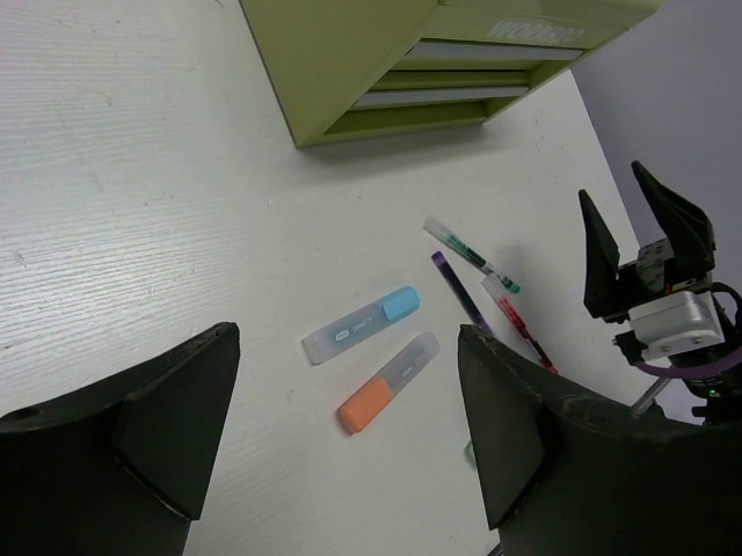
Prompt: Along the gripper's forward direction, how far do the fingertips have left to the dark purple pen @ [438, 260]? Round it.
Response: Still 22 cm.

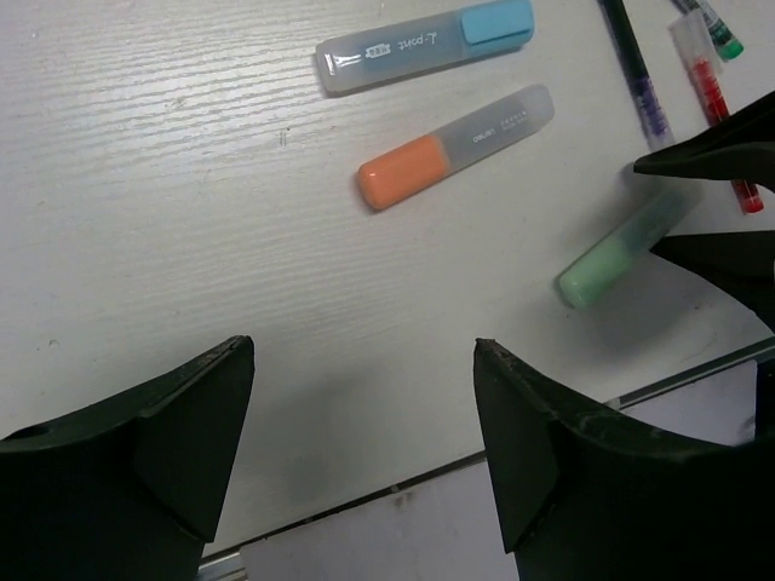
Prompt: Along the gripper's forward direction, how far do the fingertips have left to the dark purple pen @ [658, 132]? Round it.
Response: Still 19 cm.

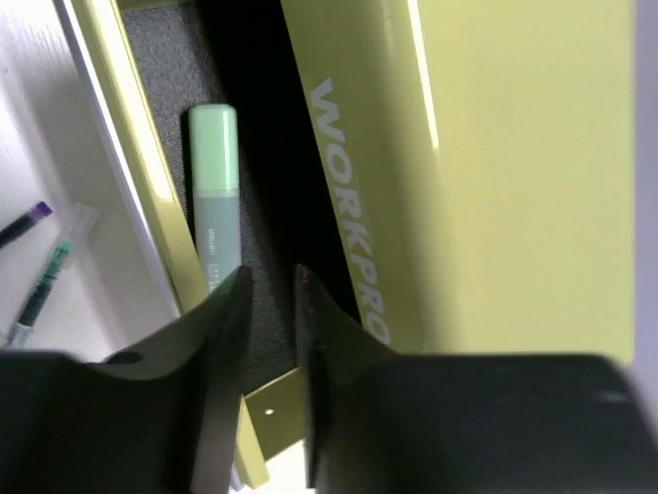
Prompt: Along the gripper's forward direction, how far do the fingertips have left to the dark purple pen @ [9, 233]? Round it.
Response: Still 8 cm.

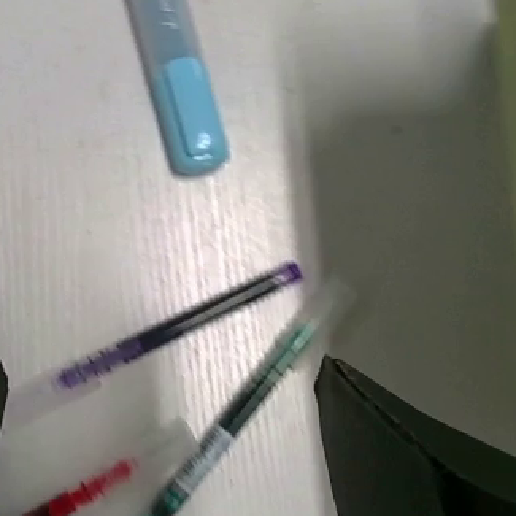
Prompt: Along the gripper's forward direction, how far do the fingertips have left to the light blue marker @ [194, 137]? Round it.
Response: Still 13 cm.

